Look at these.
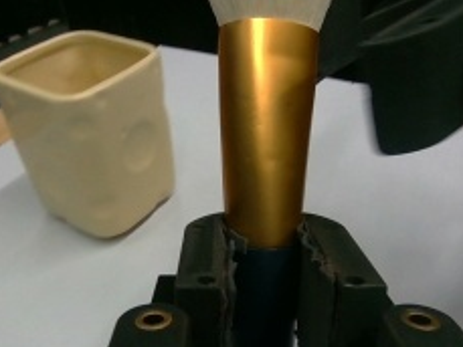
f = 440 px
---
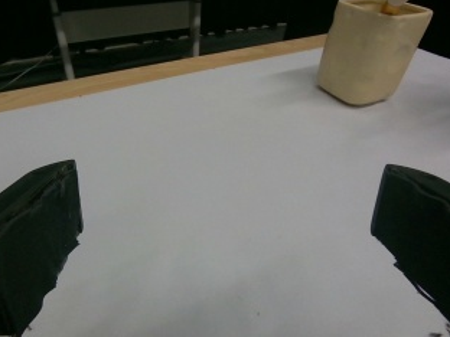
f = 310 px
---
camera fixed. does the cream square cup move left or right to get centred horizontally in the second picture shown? left
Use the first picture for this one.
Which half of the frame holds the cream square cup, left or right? left
